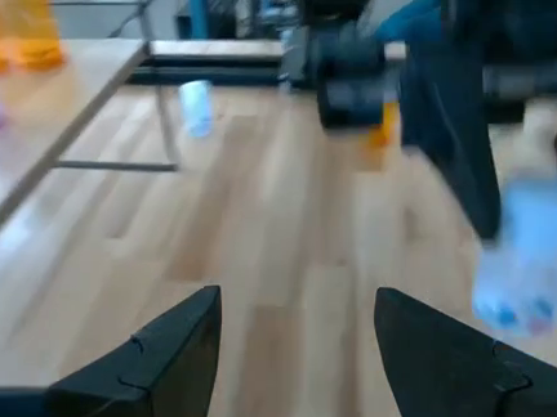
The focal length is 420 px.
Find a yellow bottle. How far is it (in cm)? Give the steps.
Position in the image: (29, 53)
Endpoints: (10, 38), (56, 26)
Size in pixels = sqrt((56 - 10)**2 + (38 - 26)**2) = 48 px
Physical size ~ 3.8 cm
Depth = focal length * physical size / size in pixels = 420 * 3.8 / 48 = 33.2 cm
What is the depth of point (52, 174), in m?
0.487
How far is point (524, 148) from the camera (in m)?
0.486
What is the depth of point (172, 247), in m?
0.393
